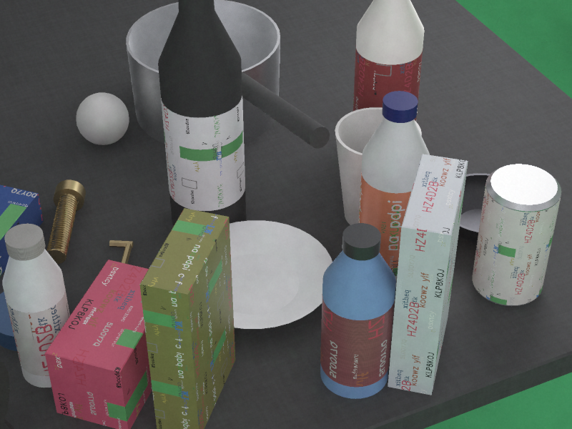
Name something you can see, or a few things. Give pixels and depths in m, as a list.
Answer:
- bottle (357, 316): 0.882 m
- box (104, 352): 0.886 m

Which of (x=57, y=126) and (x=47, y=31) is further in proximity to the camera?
(x=47, y=31)

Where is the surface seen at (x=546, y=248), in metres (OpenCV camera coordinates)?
(0.234, 0.030, 0.994)

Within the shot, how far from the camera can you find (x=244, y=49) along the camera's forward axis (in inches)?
51.63

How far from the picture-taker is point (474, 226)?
3.652 ft

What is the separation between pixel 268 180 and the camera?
1178 millimetres

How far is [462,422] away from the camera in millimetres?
1776

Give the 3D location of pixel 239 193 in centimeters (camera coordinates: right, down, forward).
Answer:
(-4.6, -2.1, 108.6)

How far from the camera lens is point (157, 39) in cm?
128.8

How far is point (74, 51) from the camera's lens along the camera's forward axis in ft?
4.526

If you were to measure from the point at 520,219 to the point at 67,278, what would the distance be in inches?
16.89

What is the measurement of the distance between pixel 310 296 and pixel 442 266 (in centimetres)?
20.0

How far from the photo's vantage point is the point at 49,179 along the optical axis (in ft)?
3.869

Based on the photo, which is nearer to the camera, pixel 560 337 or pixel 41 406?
pixel 41 406

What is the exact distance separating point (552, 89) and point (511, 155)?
0.482 feet

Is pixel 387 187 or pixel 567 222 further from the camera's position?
pixel 567 222

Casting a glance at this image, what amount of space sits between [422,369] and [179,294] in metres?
0.238

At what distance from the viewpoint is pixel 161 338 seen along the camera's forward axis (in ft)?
2.773
